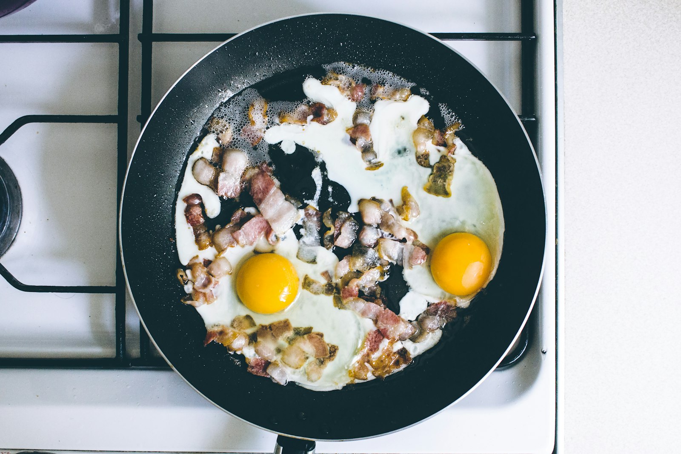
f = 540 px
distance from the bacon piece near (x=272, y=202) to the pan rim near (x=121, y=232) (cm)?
about 9.7 centimeters

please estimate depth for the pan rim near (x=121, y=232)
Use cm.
about 34.2 centimeters

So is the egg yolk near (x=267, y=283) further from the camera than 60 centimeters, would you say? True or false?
false

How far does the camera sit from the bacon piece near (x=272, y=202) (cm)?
about 36.4 centimeters

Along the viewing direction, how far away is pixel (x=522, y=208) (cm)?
about 36.8 centimeters

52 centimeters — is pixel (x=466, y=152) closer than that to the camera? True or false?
true

